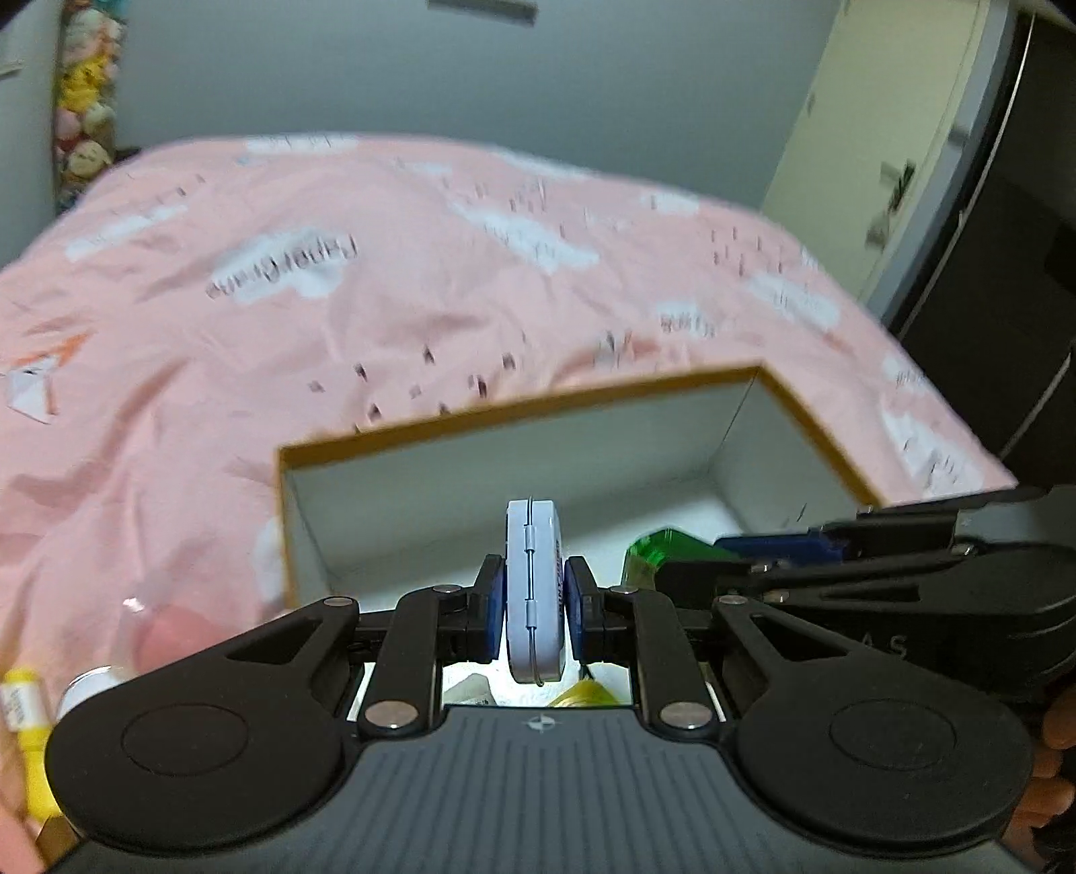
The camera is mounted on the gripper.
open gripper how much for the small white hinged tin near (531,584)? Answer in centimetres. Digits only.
1.4

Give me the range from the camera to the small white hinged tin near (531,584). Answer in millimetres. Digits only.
122

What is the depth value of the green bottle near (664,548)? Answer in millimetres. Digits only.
181

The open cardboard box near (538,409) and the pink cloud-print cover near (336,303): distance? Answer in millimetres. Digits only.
295

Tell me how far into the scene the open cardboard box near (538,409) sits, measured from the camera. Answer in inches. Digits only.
10.1

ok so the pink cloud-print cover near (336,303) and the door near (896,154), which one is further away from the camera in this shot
door

